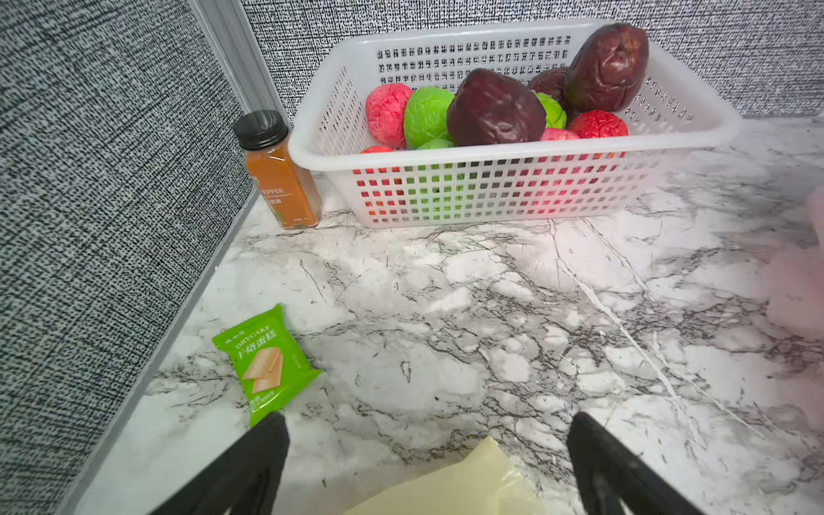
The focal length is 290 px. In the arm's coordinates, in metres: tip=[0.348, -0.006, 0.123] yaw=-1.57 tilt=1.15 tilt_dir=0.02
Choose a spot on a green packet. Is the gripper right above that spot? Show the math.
Green packet: pixel (265, 364)
Where the gripper would land: (430, 468)
Gap right in the image ≈ -0.122 m
Gap up in the image ≈ 0.060 m
Image right, in the arm's axes = (cos(yaw), sin(yaw)) = (cos(-1.57), sin(-1.57)) = (0.001, -1.000)
Image up, in the arm's axes = (-sin(yaw), cos(yaw)) = (1.000, 0.001)
Move = gap right × image right + gap up × image up = -0.122 × (0.001, -1.000) + 0.060 × (1.000, 0.001) = (0.060, 0.122) m
Target = tip + move = (0.348, -0.006) + (0.060, 0.122) = (0.408, 0.116) m
Length of the move = √(0.060² + 0.122²) = 0.136 m
Lined up (within 0.02 m)? 0.136 ≥ 0.02, so no
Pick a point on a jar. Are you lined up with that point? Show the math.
Jar: pixel (278, 178)
Where the gripper would land: (430, 468)
Gap right in the image ≈ -0.134 m
Gap up in the image ≈ 0.205 m
Image right, in the arm's axes = (cos(yaw), sin(yaw)) = (cos(-1.57), sin(-1.57)) = (0.001, -1.000)
Image up, in the arm's axes = (-sin(yaw), cos(yaw)) = (1.000, 0.001)
Move = gap right × image right + gap up × image up = -0.134 × (0.001, -1.000) + 0.205 × (1.000, 0.001) = (0.205, 0.134) m
Target = tip + move = (0.348, -0.006) + (0.205, 0.134) = (0.553, 0.128) m
Length of the move = √(0.205² + 0.134²) = 0.245 m
Lined up (within 0.02 m)? 0.245 ≥ 0.02, so no
